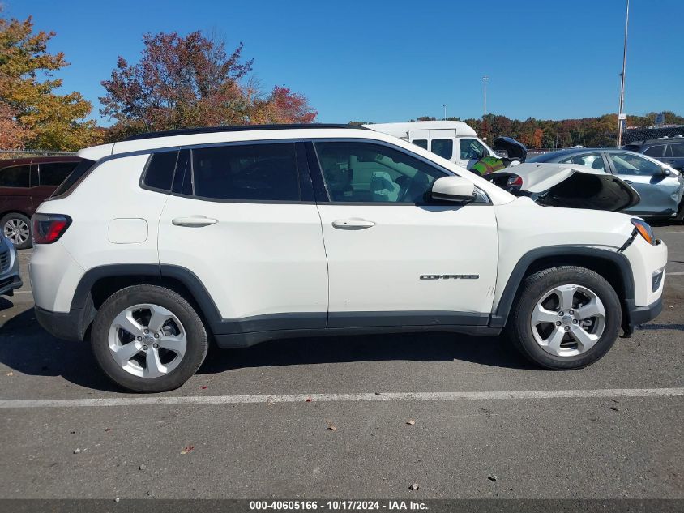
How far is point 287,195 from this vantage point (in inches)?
154

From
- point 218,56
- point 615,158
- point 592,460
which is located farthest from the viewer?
point 218,56

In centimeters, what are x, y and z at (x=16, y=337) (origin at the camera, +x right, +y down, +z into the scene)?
(-316, 79, 531)

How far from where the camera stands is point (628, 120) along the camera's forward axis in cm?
7391

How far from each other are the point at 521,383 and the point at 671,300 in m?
3.08

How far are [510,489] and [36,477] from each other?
2.53m

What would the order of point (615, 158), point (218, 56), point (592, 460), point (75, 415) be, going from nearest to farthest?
point (592, 460) → point (75, 415) → point (615, 158) → point (218, 56)

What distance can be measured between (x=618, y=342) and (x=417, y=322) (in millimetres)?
2045

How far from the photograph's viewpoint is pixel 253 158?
3995 millimetres

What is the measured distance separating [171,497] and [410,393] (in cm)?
177

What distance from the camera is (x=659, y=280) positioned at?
4.25 m

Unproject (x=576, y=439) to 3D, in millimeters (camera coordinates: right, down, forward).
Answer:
(1386, 1082, 3228)

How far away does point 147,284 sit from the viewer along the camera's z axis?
3.90m

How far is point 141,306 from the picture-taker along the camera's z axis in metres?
3.88

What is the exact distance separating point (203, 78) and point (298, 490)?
71.7 ft

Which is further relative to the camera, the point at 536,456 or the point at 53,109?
the point at 53,109

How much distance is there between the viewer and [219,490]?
2834mm

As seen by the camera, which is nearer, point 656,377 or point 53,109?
point 656,377

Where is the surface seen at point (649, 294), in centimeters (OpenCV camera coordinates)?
(232, 29, 413)

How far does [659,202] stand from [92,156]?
34.8 feet

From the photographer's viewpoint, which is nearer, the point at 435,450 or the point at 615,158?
the point at 435,450

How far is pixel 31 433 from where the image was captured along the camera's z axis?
3.47 metres

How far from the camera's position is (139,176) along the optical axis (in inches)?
154
